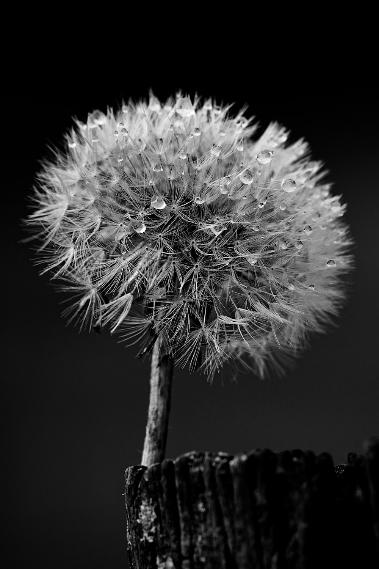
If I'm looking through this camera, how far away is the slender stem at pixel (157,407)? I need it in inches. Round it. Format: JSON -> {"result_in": 4}
